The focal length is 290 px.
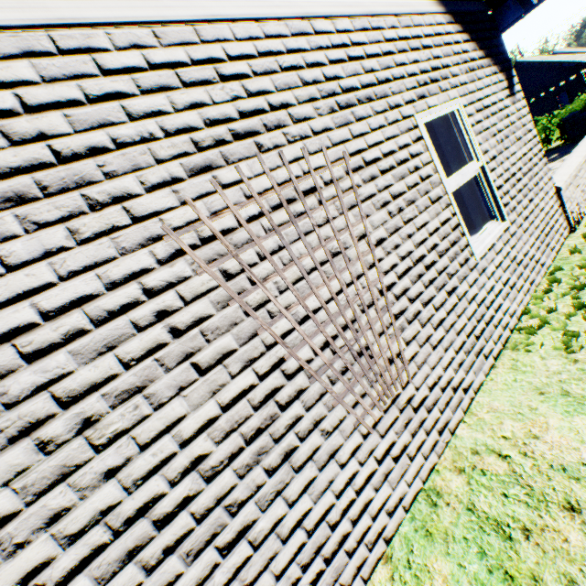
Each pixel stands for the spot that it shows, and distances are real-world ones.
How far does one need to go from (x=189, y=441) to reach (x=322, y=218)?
158 centimetres

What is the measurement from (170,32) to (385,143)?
68.6 inches

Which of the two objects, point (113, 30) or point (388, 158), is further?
point (388, 158)

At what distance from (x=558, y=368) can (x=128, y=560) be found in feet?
11.1

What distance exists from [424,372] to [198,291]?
1.94 meters

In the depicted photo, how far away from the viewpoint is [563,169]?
514 centimetres

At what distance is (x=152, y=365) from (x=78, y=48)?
1563 mm

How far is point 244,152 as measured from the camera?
1.80 m

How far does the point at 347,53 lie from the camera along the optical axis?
7.99 feet

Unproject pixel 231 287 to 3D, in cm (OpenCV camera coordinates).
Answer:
(-35, -3, 165)

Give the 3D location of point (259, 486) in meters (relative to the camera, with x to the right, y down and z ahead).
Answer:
(-0.18, 1.05, 1.59)

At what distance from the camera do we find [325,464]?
1825mm

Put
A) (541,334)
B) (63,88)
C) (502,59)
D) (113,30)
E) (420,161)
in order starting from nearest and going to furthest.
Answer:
(63,88), (113,30), (420,161), (541,334), (502,59)

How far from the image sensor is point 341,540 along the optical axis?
1.82 metres

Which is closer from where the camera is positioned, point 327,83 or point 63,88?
point 63,88

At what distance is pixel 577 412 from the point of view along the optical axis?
2.14m

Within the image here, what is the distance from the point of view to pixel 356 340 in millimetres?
2051

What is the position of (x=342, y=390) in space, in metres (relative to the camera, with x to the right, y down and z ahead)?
(0.33, 0.65, 1.96)

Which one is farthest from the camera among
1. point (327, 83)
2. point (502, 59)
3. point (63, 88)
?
point (502, 59)

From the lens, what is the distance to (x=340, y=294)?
81.2 inches

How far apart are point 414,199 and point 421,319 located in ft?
3.57

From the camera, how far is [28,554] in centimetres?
110

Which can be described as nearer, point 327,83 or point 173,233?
point 173,233
